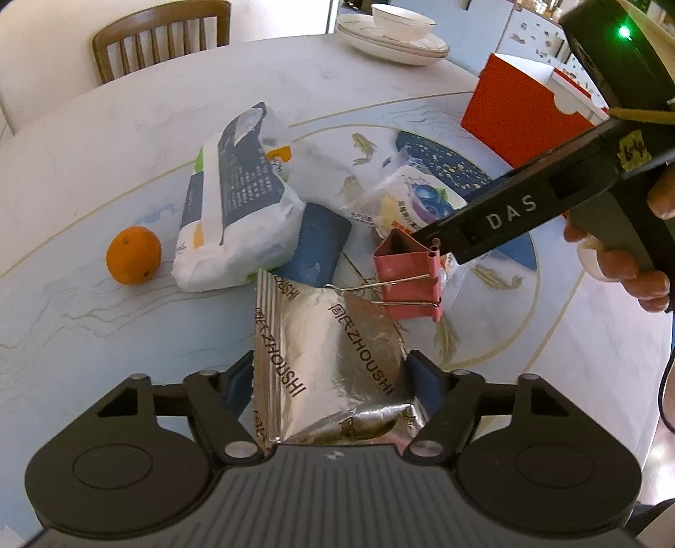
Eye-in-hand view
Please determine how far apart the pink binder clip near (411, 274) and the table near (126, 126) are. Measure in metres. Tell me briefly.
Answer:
Between the pink binder clip near (411, 274) and the table near (126, 126), the distance is 0.299 metres.
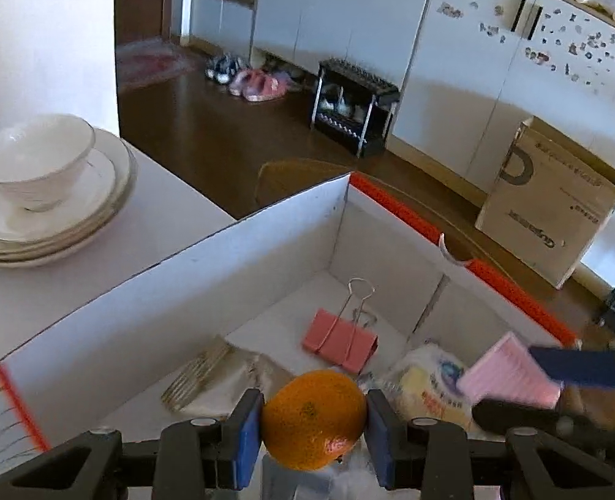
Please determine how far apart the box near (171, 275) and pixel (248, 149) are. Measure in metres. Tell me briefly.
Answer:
Between the box near (171, 275) and pixel (248, 149), the distance is 1.749 metres.
